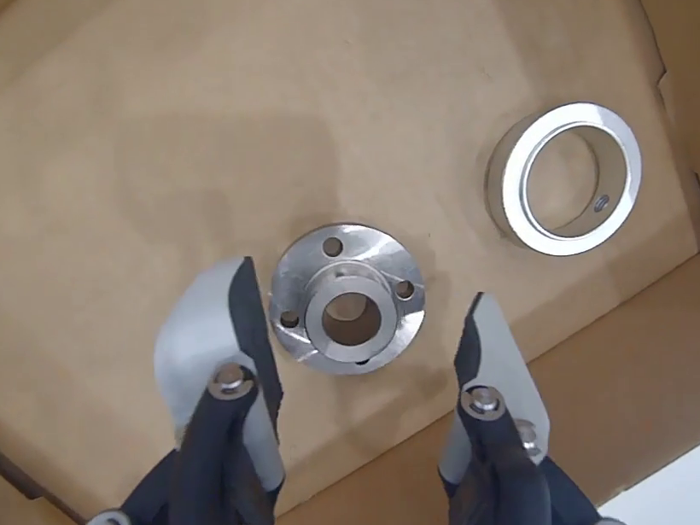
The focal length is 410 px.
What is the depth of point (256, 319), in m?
0.101
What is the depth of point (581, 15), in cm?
12.8
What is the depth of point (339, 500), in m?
0.168
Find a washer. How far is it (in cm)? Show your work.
Position in the image: (597, 125)
Edges: (540, 114), (589, 249)
Apparent size = √((589 - 540)² + (249 - 114)²) = 144 px
Actual size ≈ 4.9 cm
Distance = focal length · actual size / apparent size = 410 · 4.9 / 144 = 14.0 cm
